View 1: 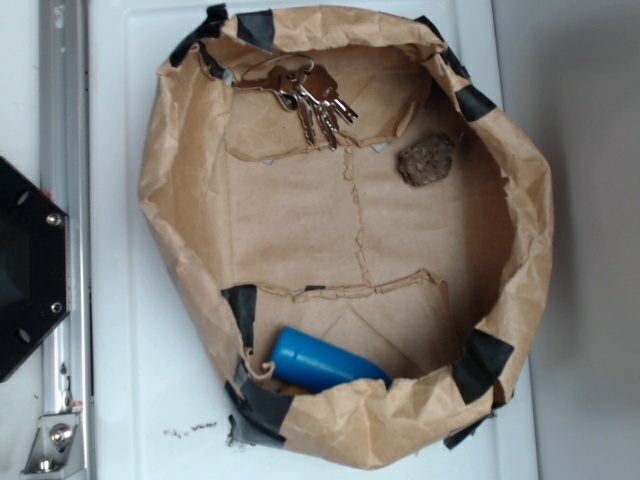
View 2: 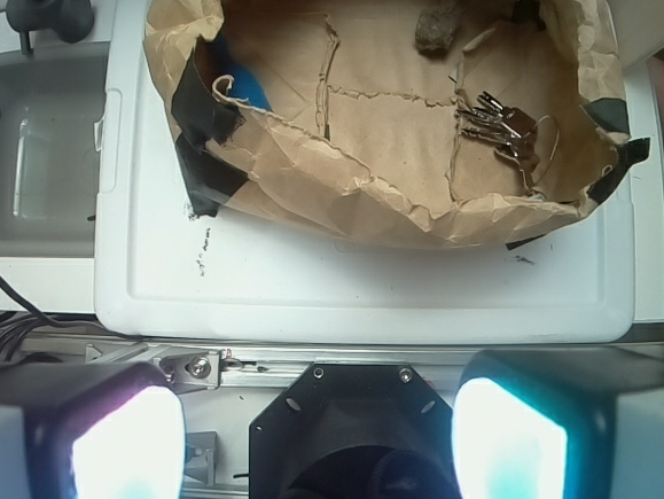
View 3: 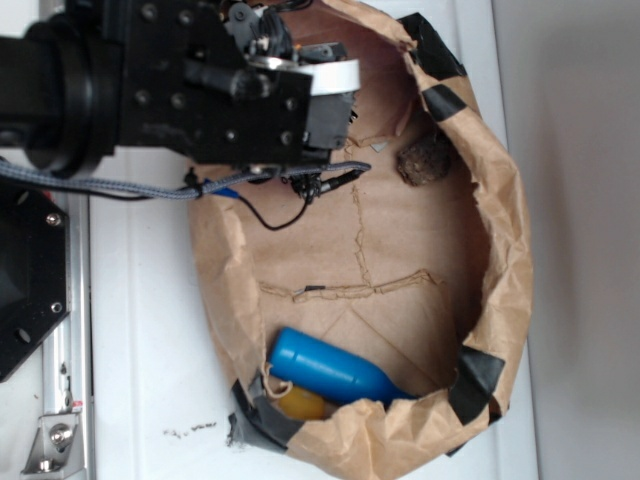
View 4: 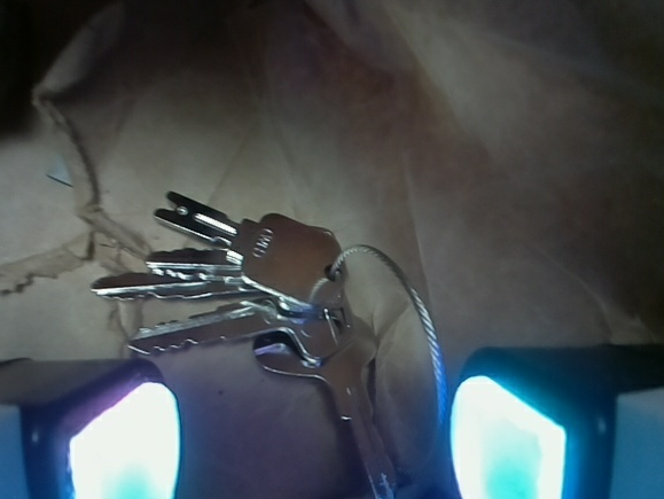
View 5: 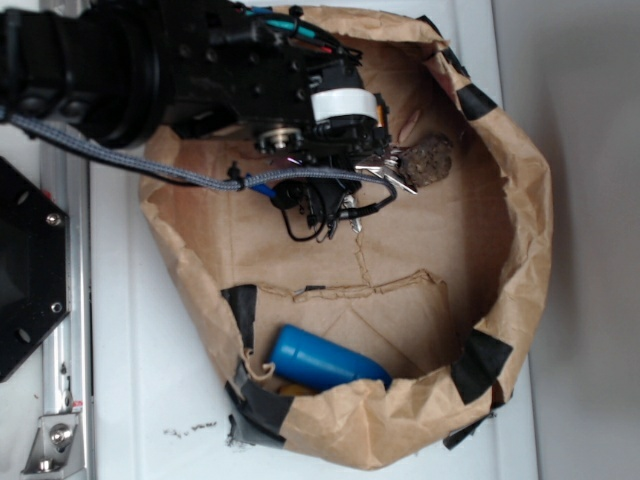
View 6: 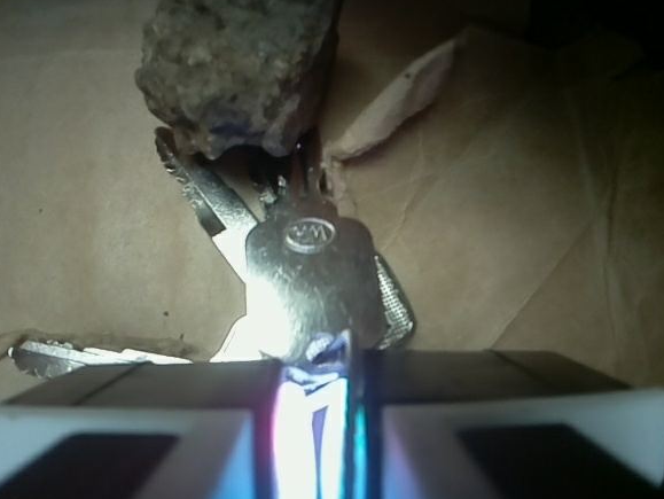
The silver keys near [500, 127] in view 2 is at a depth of 29 cm.
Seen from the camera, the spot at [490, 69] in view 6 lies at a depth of 8 cm.
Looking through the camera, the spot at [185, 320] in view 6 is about 7 cm away.
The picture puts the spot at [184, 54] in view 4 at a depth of 10 cm.
